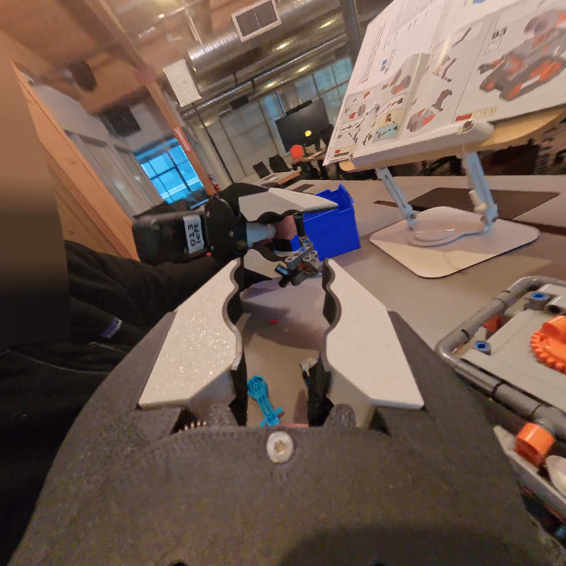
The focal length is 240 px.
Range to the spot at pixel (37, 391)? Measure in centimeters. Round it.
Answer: Close to 23 centimeters.
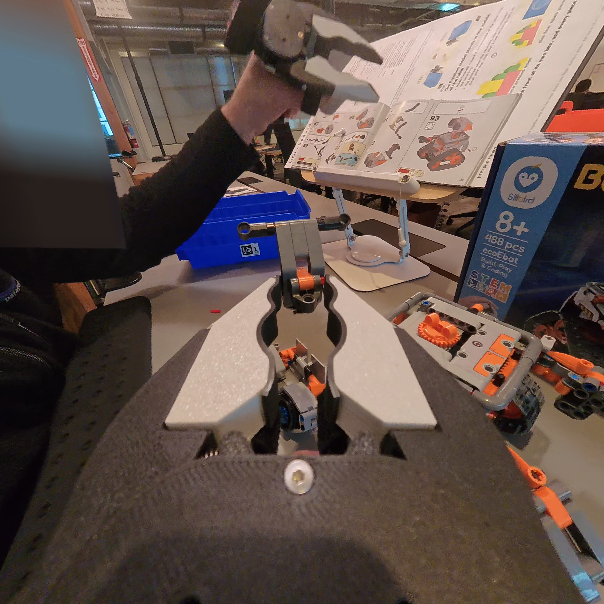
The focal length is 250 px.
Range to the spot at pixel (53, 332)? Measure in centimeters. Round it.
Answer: Close to 31 centimeters.
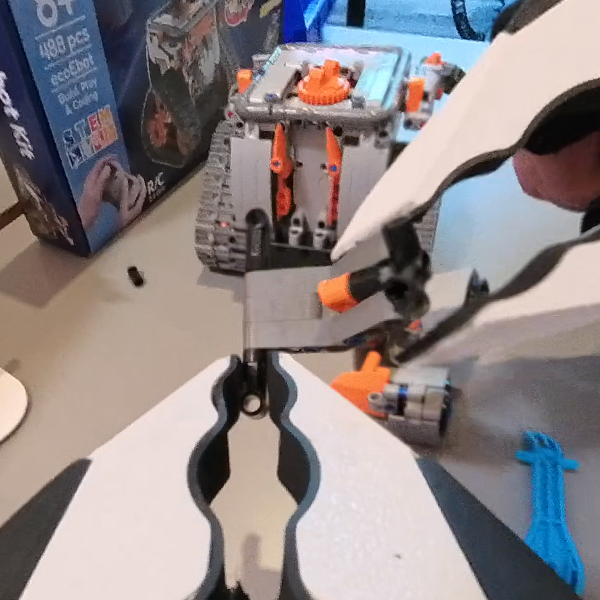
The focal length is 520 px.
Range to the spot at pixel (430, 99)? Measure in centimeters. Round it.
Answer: Close to 34 centimeters.
